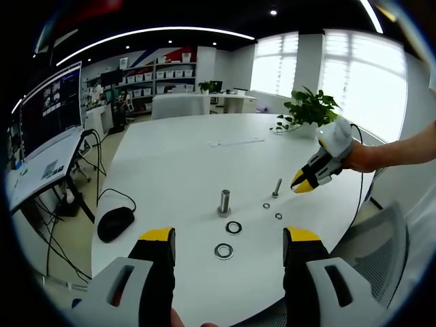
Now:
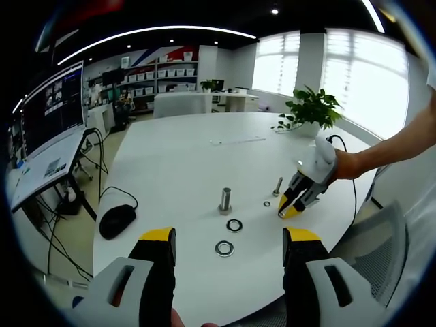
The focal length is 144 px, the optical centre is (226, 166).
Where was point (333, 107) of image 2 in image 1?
[331, 108]
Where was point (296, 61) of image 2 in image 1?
[294, 62]
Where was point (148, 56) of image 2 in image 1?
[146, 57]
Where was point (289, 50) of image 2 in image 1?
[287, 51]
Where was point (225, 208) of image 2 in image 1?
[224, 210]
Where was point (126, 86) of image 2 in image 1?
[124, 87]
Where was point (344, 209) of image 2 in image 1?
[345, 208]
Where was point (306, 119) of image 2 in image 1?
[304, 120]
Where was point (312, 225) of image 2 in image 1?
[312, 225]
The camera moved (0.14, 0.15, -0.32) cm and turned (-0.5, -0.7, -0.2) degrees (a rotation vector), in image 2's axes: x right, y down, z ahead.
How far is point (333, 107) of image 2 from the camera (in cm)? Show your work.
Match in image 1: (331, 108)
Lens distortion: too large to triangulate
Depth ≈ 72.8 cm
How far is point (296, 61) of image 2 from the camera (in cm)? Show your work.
Match in image 1: (294, 62)
Lens distortion: too large to triangulate
Depth ≈ 227.2 cm
